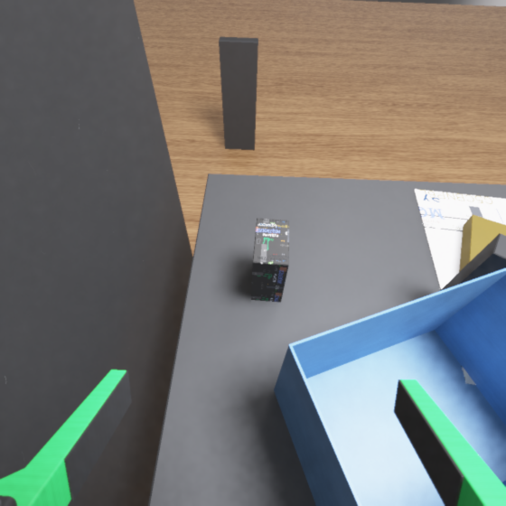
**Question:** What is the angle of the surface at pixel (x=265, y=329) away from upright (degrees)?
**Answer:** 90 degrees

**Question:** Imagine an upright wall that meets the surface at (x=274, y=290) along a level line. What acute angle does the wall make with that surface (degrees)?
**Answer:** 0 degrees

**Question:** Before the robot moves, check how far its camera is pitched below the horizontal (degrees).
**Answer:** 53 degrees

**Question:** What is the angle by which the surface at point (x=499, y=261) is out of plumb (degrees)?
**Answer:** 1 degree

